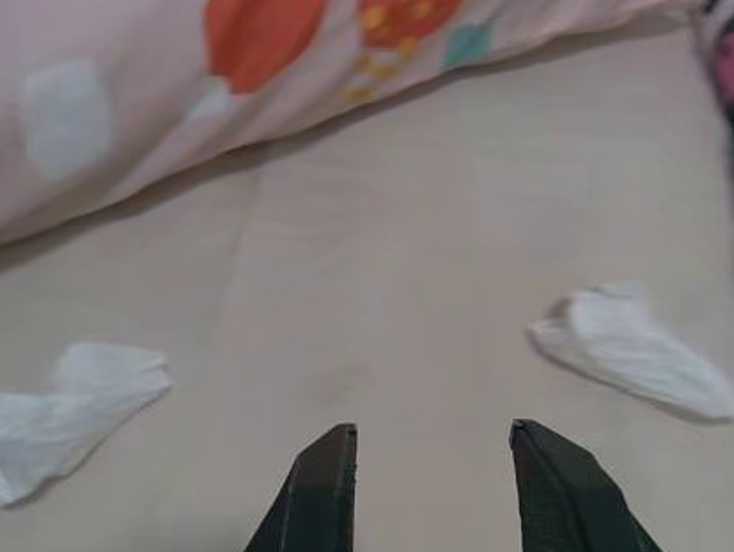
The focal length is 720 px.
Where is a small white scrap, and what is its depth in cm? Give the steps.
Position in the image: (601, 331)
Opposite edges: (557, 305), (728, 380)
Apparent span = √((728 - 557)² + (380 - 305)²) = 187 px
Real span ≈ 7.6 cm
Depth = focal length × real span / apparent span = 720 × 7.6 / 187 = 29.3 cm
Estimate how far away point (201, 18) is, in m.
0.28
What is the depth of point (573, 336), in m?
0.30
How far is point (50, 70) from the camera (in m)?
0.26
